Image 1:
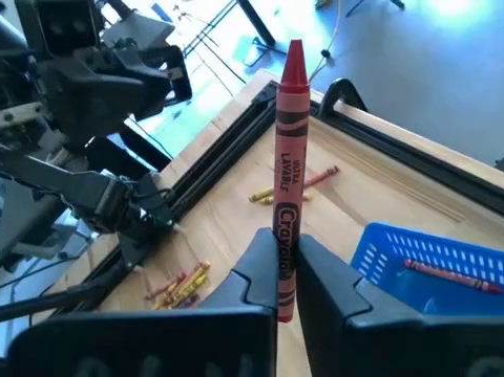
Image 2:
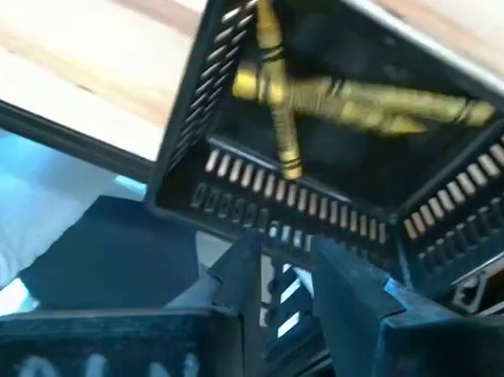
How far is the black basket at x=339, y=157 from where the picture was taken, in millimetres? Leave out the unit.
188

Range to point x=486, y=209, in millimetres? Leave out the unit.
170

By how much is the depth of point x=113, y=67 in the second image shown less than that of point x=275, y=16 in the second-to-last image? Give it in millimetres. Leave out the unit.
2871

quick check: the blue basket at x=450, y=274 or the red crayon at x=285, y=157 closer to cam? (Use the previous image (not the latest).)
red crayon

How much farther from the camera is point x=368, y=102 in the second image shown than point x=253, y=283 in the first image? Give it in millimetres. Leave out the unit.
90

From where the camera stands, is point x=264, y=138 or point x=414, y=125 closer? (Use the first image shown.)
point x=264, y=138

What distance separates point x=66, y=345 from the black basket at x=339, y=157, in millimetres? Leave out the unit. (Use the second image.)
170

